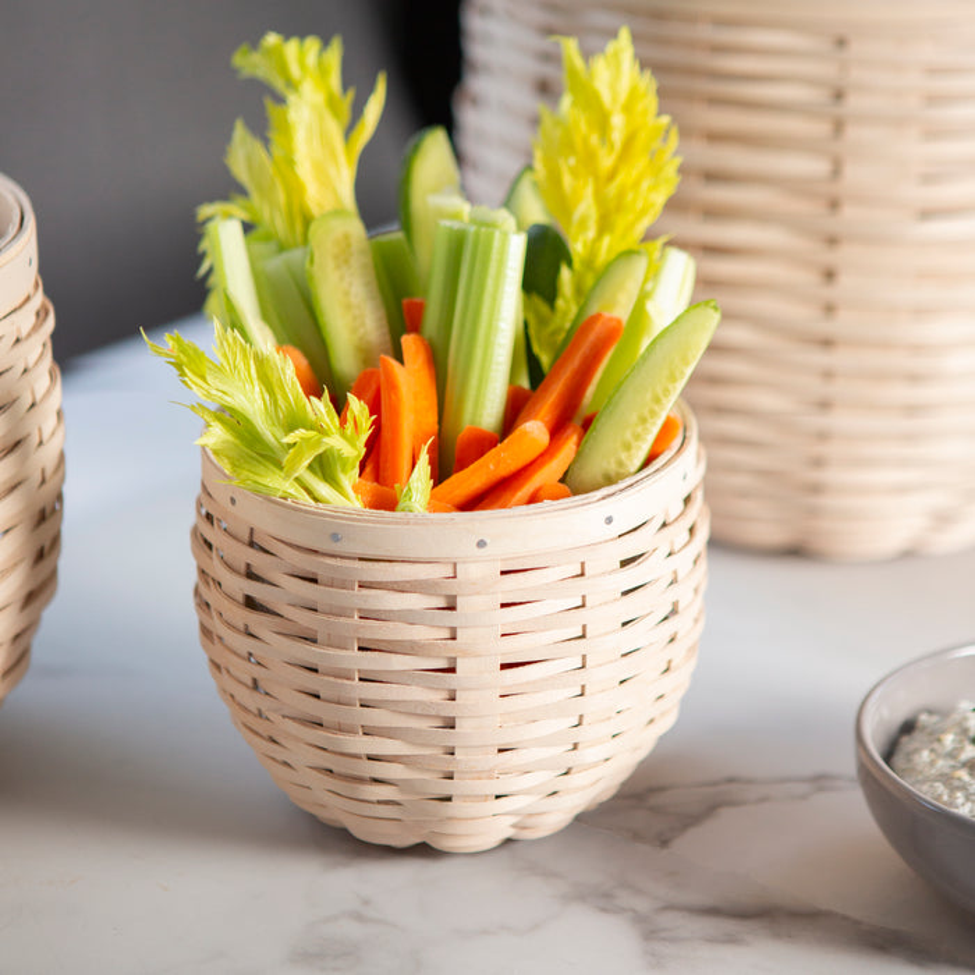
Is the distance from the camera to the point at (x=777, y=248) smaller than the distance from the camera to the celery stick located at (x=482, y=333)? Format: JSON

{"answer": false}

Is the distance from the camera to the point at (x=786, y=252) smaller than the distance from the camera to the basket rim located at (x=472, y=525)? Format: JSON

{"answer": false}

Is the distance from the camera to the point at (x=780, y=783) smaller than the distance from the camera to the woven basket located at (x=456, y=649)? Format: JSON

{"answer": false}

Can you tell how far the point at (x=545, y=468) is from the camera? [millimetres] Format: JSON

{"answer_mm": 568}

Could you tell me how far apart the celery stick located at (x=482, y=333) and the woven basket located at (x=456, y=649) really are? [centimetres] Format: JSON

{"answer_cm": 10.2}

